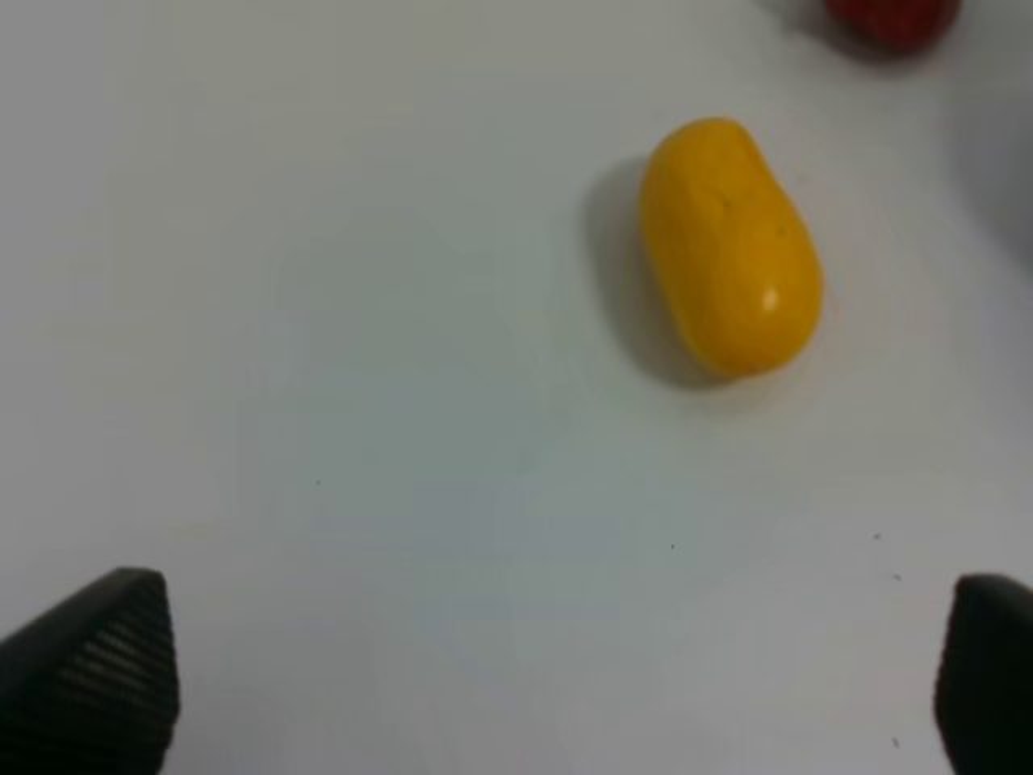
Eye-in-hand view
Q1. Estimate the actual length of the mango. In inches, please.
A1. 4.0 inches

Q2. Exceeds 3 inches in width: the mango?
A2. nope

